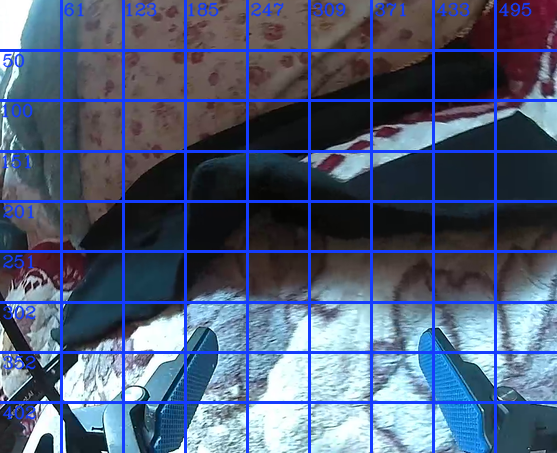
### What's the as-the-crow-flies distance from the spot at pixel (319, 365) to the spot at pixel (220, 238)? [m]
roughly 0.115 m

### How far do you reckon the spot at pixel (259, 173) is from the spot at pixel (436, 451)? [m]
approx 0.145 m

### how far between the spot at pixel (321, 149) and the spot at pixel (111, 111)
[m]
It's about 0.391 m.

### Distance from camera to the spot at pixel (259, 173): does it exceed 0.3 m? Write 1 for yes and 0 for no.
0

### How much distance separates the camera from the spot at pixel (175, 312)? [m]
Looks like 0.225 m.

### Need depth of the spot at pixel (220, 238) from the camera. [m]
I'd estimate 0.212 m.

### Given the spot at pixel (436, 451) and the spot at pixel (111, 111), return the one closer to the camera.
Closer: the spot at pixel (436, 451)

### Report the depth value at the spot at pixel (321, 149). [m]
Roughly 0.280 m.

